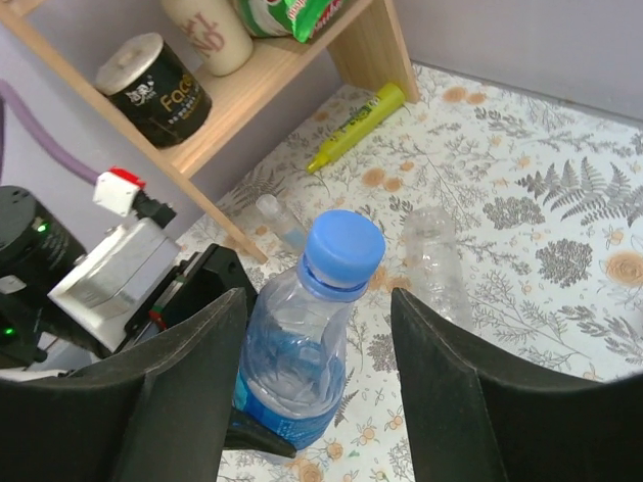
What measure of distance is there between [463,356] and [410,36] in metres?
0.790

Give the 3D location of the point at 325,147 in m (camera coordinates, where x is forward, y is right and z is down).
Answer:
(0.699, 0.007, -0.162)

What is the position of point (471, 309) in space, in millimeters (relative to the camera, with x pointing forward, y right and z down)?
(471, 177, 81)

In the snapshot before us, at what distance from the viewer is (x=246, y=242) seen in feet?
2.005

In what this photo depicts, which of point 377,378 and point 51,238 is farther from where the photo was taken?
point 377,378

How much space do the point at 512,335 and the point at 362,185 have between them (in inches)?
12.70

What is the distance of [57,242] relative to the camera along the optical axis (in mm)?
230

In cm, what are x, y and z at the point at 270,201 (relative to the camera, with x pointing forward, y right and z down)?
(54.7, -6.9, -5.3)

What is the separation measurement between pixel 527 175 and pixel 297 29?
34.8 cm

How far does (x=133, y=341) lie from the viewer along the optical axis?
0.218 meters

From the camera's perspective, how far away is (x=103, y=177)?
0.644 ft

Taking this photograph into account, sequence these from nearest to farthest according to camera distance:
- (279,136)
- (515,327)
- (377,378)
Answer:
(515,327), (377,378), (279,136)

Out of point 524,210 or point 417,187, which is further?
point 417,187

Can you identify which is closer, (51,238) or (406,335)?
(406,335)

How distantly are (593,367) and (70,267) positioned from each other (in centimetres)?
45.9

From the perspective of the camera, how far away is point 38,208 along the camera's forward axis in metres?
0.221

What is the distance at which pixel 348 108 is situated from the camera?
2.543 feet

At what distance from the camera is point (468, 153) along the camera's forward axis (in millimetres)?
596

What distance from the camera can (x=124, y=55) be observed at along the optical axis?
483mm

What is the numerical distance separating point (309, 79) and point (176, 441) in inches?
31.11

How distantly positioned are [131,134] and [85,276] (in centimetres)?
31.5

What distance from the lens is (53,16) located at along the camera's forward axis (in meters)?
0.535

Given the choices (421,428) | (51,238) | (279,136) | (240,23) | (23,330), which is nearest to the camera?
(421,428)
